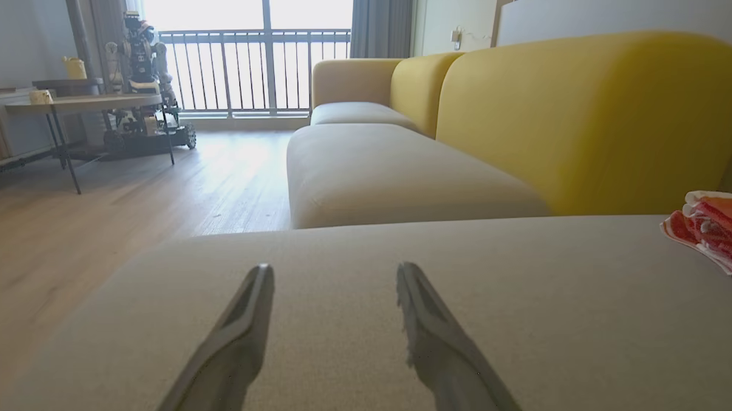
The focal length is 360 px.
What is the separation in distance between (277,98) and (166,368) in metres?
4.159

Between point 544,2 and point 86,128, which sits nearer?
point 544,2

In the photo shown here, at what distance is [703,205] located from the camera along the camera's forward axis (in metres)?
0.451

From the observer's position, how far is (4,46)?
2.289 metres

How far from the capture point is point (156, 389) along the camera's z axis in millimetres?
248

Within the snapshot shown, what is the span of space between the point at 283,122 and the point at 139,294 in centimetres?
379.9

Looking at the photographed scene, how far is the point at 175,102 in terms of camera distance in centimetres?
289.7

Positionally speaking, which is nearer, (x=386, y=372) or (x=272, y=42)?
(x=386, y=372)

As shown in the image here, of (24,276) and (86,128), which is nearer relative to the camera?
(24,276)

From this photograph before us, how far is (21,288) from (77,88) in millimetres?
2142

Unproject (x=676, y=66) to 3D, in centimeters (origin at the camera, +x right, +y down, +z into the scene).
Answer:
(58.4, -26.1, 73.5)

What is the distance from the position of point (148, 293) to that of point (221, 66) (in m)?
4.130

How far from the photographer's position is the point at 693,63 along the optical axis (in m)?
0.733

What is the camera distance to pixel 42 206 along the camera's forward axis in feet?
5.338

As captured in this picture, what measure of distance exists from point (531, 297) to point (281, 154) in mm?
2627

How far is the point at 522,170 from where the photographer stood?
1.046 m

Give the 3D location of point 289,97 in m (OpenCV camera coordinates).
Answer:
(-0.869, -1.215, 4.129)

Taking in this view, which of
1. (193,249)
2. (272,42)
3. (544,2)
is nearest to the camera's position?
(193,249)

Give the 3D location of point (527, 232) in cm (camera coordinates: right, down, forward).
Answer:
(22.8, 3.9, 53.2)

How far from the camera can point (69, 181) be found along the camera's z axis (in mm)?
1993

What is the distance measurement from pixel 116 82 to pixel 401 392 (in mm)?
3207

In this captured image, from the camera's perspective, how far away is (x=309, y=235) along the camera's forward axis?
0.518m

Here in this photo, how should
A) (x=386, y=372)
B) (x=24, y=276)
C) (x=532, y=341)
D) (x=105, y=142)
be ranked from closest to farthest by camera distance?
1. (x=386, y=372)
2. (x=532, y=341)
3. (x=24, y=276)
4. (x=105, y=142)
